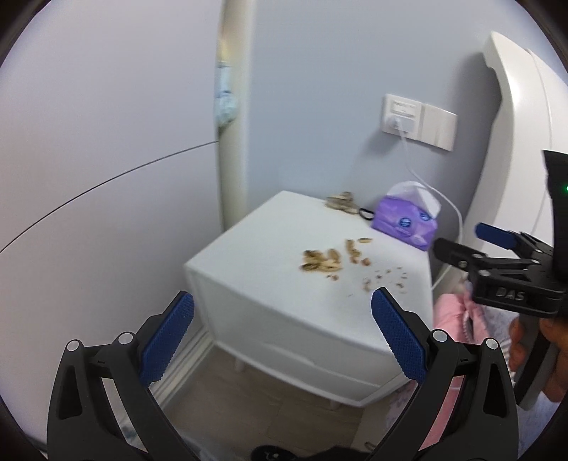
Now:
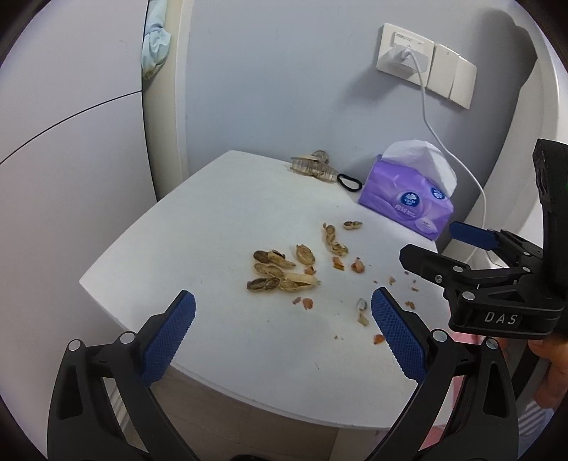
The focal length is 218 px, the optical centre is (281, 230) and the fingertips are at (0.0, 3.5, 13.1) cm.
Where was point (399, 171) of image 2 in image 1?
[398, 204]
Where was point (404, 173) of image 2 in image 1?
[400, 205]
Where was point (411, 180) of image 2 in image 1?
[406, 209]
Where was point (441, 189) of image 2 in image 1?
[427, 213]
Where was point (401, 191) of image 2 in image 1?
[398, 217]
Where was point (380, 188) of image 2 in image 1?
[384, 216]
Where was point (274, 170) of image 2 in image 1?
[314, 206]
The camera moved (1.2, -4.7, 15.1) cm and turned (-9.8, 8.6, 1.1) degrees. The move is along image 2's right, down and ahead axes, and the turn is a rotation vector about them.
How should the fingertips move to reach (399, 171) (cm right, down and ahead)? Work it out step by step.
Same point in image 1: (398, 204)
Lens distortion: noticeable, but triangulation still works here
Without the rotation = (398, 204) rotated by (9.8, -8.6, -1.1) degrees = (361, 166)
Parallax in x = 361 - 399 = -38 px
Pixels from centre = 361 - 281 = 80 px
Depth = (focal length * move right - pixels from centre * move ahead) / parallax = (218 * 1.2 - 80 * 15.1) / (-38) = (261.6 - 1208) / (-38) = -946.4 / (-38) = 24.9 cm
Right of the camera: about 15.5 cm
Down from the camera: about -7.8 cm
From the fingertips = (right, down, depth) - fingertips = (15.5, -7.8, 24.9) - (0.0, 3.5, 13.1) = (15.5, -11.3, 11.8) cm
Between the fingers? no
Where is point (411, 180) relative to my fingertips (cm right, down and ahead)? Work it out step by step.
Same point in image 1: (406, 209)
Lens distortion: noticeable, but triangulation still works here
Without the rotation = (406, 209) rotated by (9.8, -8.6, -1.1) degrees = (368, 171)
Parallax in x = 368 - 411 = -43 px
Pixels from centre = 368 - 281 = 87 px
Depth = (focal length * move right - pixels from centre * move ahead) / parallax = (218 * 1.2 - 87 * 15.1) / (-43) = (261.6 - 1313.7) / (-43) = -1052.1 / (-43) = 24.5 cm
Right of the camera: about 17.2 cm
Down from the camera: about -6.6 cm
From the fingertips = (right, down, depth) - fingertips = (17.2, -6.6, 24.5) - (0.0, 3.5, 13.1) = (17.2, -10.1, 11.4) cm
Between the fingers? no
